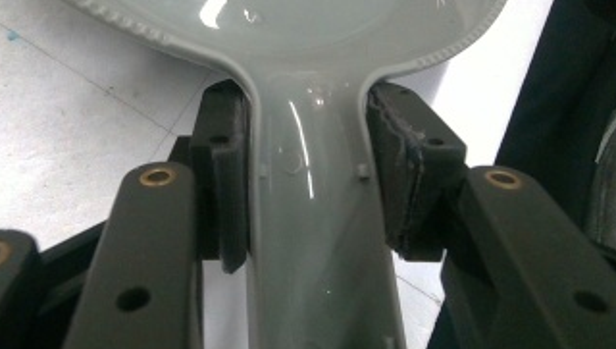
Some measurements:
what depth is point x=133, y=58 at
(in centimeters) 12.2 centimeters
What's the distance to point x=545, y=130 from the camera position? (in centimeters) 29.6 centimeters
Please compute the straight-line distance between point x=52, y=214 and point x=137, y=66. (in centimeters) 4.9 centimeters
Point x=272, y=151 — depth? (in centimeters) 9.6 centimeters
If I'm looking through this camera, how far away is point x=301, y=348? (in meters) 0.078 meters
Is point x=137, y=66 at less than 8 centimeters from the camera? no
